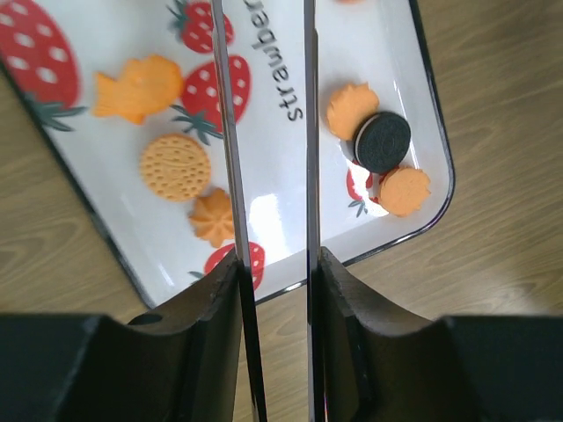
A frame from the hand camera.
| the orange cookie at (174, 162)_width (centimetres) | 5 |
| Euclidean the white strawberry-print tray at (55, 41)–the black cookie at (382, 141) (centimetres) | 23 |
